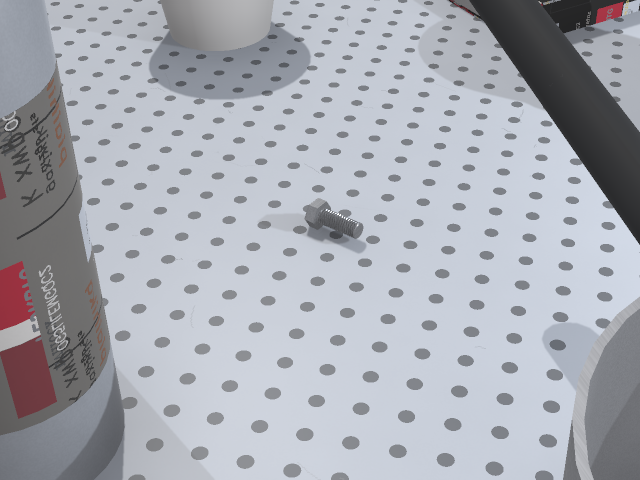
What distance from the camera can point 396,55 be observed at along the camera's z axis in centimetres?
62.3

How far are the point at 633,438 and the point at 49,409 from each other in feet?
0.62

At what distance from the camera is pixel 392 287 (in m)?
0.45

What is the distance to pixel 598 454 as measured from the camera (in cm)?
31.6

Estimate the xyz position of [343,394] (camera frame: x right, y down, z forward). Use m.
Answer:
(0.009, 0.060, 0.397)

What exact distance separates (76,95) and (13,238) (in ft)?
1.03

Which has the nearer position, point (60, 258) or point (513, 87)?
point (60, 258)

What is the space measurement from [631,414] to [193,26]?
1.287 ft

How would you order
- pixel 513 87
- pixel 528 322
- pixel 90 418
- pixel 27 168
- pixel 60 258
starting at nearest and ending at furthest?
pixel 27 168
pixel 60 258
pixel 90 418
pixel 528 322
pixel 513 87

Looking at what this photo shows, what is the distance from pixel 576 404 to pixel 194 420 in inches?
6.75

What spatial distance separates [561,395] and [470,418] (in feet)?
0.12

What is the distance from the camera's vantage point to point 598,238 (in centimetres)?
47.3

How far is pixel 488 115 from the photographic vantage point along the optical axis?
1.850ft

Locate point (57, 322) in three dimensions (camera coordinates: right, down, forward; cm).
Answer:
(-8.2, 2.6, 32.0)

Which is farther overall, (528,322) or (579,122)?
(528,322)

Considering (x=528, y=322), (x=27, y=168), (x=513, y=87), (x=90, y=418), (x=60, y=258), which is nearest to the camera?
(x=27, y=168)

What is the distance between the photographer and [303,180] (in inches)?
20.33

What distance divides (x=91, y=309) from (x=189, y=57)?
1.044 feet

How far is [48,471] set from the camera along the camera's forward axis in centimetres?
34.8

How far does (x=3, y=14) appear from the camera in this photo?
263 mm

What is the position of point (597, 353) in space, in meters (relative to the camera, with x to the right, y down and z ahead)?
(0.075, 0.031, 0.276)

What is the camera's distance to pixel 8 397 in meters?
0.32

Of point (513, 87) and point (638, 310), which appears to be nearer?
point (638, 310)
